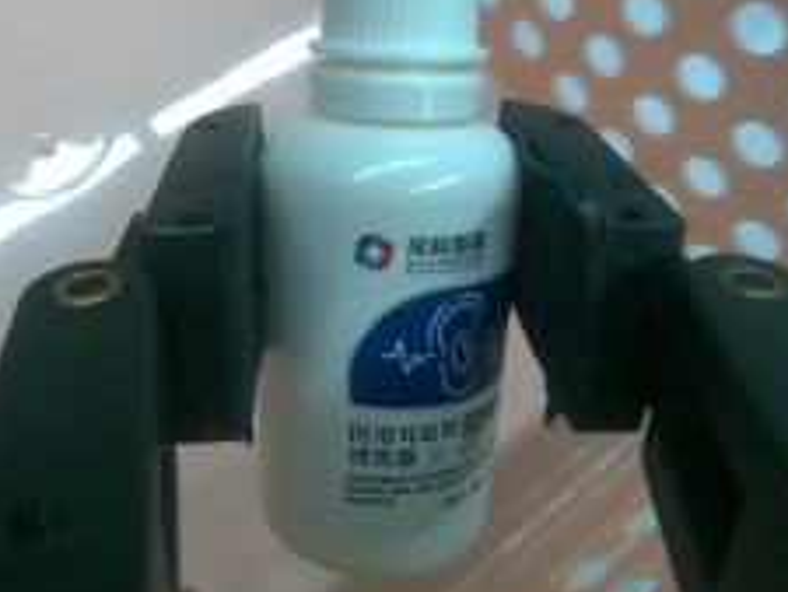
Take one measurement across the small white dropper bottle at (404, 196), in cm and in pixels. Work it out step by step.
True size ~ 3.2 cm
Endpoints: (262, 189), (518, 202)
Size in the image = sqrt((518 - 262)**2 + (202 - 189)**2) = 256 px
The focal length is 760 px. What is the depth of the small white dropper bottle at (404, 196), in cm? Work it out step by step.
Distance = focal length * true size / size in the image = 760 * 3.2 / 256 = 9.5 cm
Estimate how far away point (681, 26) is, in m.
0.13
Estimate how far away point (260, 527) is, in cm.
15.2
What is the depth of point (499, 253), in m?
0.10
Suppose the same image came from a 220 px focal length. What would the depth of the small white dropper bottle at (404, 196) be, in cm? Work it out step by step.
Distance = focal length * true size / size in the image = 220 * 3.2 / 256 = 2.8 cm
